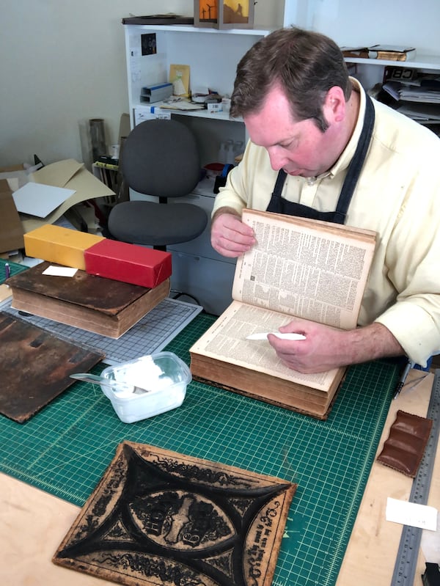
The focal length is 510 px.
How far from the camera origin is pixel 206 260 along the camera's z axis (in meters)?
2.95

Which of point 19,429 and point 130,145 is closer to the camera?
point 19,429

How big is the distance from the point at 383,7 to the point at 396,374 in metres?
1.94

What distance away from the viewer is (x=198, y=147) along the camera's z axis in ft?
9.48

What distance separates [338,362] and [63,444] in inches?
22.8

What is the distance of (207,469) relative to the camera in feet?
3.07

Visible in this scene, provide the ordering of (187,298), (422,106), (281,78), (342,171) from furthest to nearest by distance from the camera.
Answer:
(187,298), (422,106), (342,171), (281,78)

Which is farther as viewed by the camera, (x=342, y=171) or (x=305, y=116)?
(x=342, y=171)

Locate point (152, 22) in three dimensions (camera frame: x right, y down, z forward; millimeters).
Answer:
(-349, -1393, 2625)

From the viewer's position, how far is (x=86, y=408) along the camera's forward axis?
3.61ft

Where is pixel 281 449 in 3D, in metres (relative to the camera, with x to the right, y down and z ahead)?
(0.12, 0.31, 1.01)

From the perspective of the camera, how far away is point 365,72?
8.27ft

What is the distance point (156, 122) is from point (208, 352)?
1.86 meters

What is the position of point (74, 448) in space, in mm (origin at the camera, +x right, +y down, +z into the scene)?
(-286, 306, 1003)

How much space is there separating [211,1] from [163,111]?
0.61m

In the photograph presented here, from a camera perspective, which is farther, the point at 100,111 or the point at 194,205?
the point at 100,111

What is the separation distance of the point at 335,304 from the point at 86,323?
0.62 meters

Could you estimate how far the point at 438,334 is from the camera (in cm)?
106

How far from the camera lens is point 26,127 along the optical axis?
346 cm

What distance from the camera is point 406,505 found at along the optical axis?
35.5 inches

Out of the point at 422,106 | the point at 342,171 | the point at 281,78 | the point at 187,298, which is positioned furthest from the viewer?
the point at 187,298

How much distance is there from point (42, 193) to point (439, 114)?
197 centimetres

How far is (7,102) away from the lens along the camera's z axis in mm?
3320
